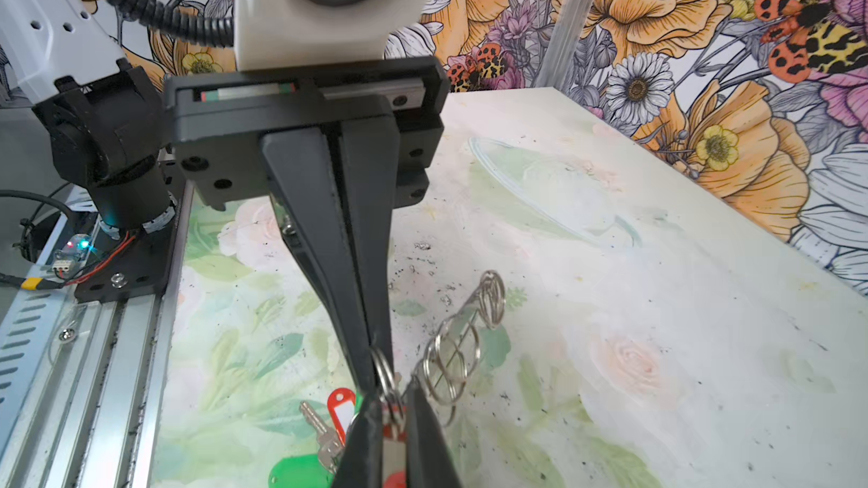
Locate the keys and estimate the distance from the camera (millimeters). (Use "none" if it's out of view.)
<340, 404>, 265 millimeters
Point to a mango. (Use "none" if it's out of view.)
none
